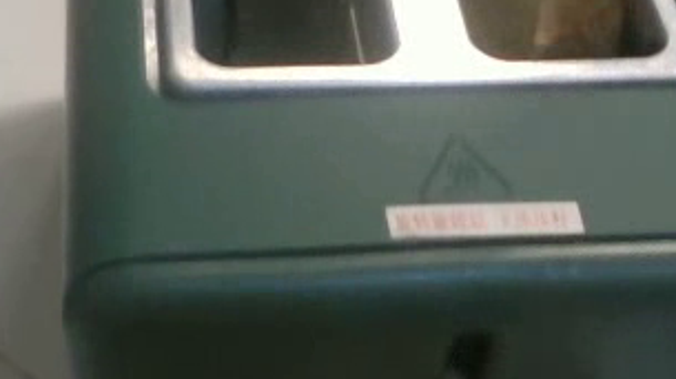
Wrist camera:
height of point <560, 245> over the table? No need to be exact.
155 millimeters
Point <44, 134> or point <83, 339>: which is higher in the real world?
Point <83, 339>
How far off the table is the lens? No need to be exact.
306 millimeters
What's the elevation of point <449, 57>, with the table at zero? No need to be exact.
158 millimeters
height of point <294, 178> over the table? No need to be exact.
157 millimeters
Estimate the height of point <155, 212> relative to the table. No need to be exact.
156 millimeters
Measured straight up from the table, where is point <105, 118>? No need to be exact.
155 millimeters
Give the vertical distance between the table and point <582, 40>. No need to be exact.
152 millimeters
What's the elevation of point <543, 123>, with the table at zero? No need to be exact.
157 millimeters
